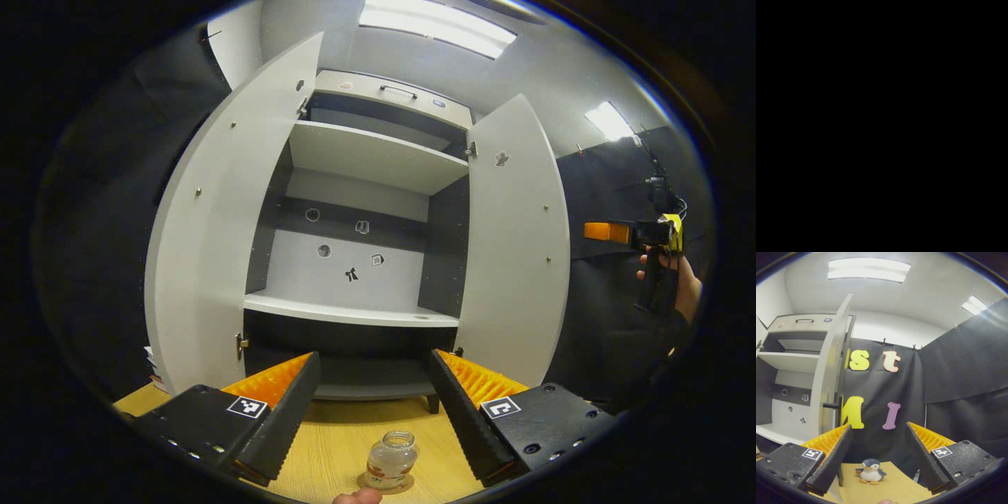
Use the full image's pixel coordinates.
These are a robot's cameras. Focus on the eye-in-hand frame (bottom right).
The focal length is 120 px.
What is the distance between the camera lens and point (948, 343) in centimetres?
80.2

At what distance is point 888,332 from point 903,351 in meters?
0.462

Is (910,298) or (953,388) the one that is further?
(910,298)

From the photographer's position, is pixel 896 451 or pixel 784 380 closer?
pixel 784 380

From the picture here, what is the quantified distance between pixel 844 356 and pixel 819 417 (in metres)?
0.326

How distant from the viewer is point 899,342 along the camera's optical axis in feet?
3.895

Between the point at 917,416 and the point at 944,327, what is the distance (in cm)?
204.0

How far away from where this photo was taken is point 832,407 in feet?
0.537

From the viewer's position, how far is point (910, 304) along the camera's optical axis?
1411mm

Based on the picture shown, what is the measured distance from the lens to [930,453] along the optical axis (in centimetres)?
6.7

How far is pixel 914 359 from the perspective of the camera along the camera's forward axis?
3.586 feet

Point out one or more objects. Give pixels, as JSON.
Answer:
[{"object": "toy penguin", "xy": [871, 471]}]

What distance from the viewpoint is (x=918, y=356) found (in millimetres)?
1108

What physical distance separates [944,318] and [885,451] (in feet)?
8.025

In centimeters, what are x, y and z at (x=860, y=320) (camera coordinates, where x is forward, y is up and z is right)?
(137.9, 93.2, -29.6)

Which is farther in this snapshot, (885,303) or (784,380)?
(885,303)

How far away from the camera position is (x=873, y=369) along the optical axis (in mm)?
968

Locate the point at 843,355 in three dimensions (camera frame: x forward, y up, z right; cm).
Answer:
(40.9, 9.9, -14.9)
